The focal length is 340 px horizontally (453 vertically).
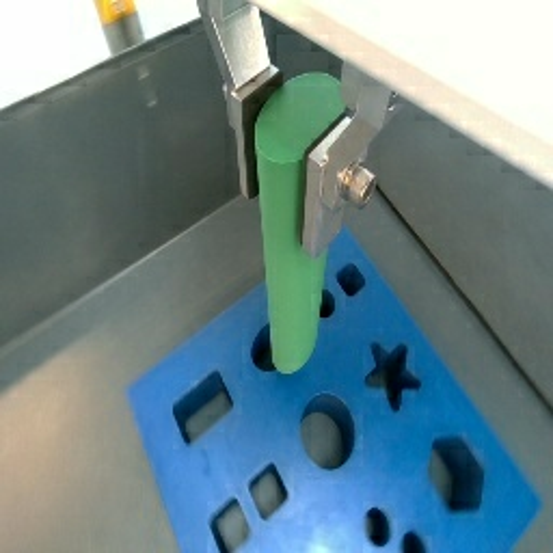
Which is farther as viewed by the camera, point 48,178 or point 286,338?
point 48,178

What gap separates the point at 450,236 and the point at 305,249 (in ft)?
0.96

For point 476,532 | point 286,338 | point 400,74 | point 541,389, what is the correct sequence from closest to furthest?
point 400,74, point 286,338, point 476,532, point 541,389

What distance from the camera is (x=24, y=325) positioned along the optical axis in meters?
0.34

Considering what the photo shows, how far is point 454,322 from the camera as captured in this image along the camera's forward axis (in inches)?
13.83

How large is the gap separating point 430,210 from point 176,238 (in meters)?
0.29

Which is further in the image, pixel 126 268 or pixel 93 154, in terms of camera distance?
pixel 126 268

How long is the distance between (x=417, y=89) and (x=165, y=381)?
25.4 cm

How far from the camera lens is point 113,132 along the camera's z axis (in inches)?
11.98

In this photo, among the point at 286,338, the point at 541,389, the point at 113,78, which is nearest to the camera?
the point at 286,338

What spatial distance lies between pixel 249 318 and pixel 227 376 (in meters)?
0.04

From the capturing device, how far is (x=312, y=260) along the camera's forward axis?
0.15 meters

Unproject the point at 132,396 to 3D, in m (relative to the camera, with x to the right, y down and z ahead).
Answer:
(-0.111, 0.073, 0.270)

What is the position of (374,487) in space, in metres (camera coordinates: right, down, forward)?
(0.077, 0.117, 0.247)

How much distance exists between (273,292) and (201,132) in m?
0.22

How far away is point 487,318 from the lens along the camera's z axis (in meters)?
0.34

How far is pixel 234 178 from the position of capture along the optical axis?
0.40 m

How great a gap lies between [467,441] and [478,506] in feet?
0.11

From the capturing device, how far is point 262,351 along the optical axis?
0.32 metres

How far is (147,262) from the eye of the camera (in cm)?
37.6

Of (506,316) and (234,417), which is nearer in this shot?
(234,417)

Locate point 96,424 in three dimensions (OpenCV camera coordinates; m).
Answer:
(-0.161, 0.103, 0.309)

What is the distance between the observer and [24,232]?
297 millimetres
